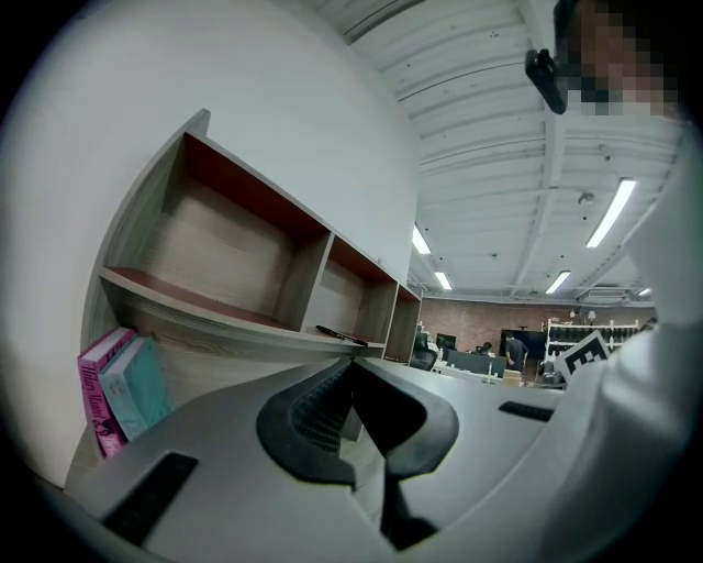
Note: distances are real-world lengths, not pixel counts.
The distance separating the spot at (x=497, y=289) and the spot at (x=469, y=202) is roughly 144.0 in.
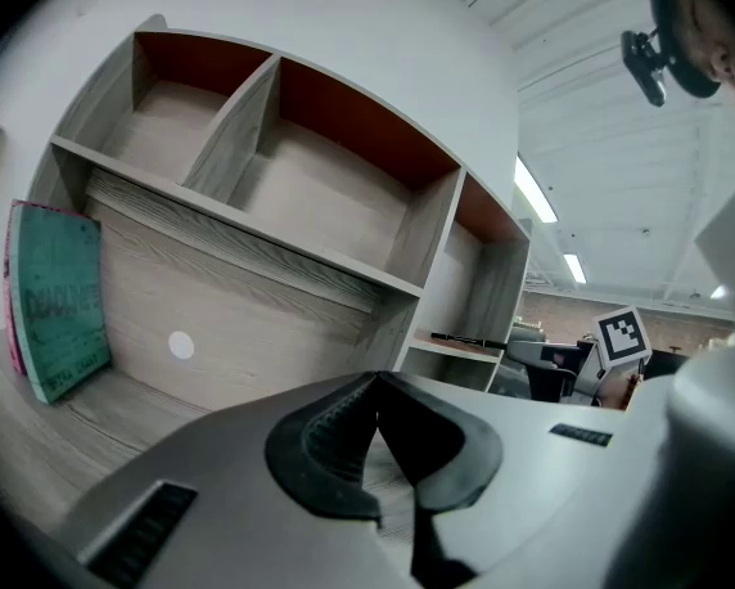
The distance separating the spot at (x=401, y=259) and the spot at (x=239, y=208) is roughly 11.0 in.
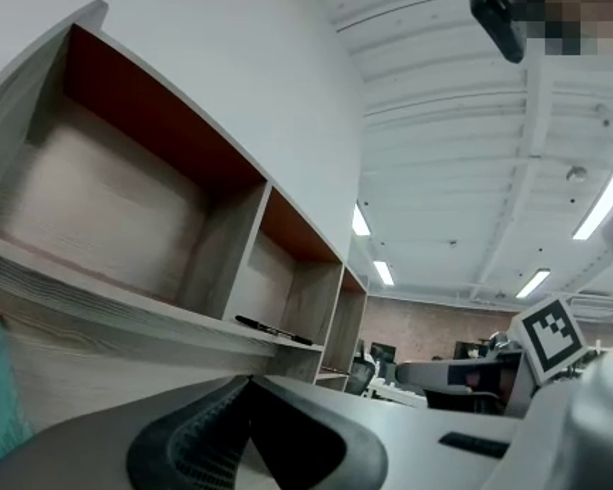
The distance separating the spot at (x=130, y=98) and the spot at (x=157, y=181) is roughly 5.1 in.
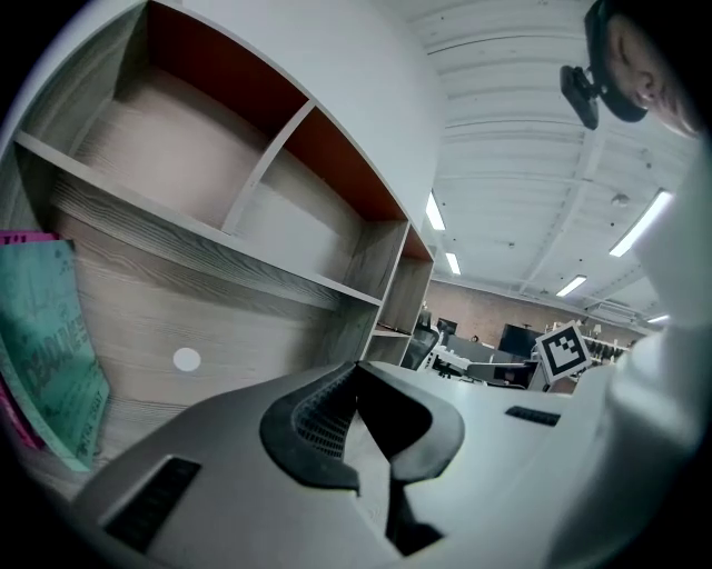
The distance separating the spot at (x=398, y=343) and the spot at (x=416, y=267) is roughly 11.2 in.
